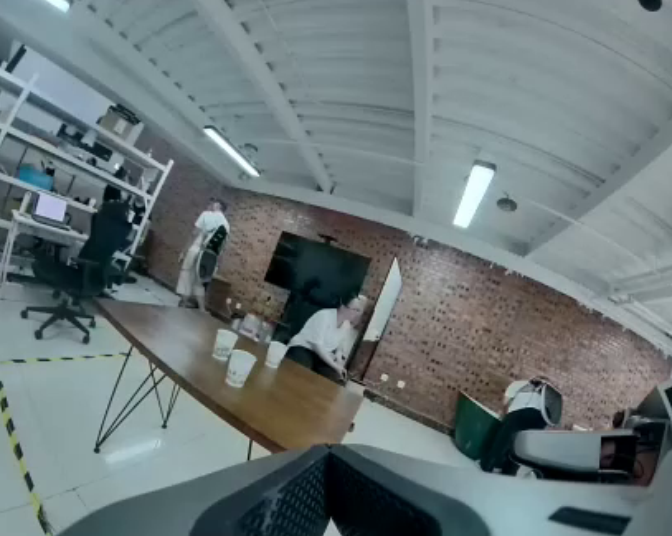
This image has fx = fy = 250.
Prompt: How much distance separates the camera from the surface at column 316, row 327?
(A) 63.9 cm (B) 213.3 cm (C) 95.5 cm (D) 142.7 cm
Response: B

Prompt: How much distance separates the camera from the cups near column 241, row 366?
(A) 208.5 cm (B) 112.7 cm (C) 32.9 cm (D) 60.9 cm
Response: D

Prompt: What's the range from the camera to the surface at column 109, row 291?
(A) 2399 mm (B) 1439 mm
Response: A

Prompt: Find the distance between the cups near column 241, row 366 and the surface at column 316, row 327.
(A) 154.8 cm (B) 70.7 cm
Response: A

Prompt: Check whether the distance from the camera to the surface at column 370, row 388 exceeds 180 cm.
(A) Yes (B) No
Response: A

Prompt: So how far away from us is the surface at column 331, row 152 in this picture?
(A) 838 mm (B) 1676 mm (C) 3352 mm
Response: C

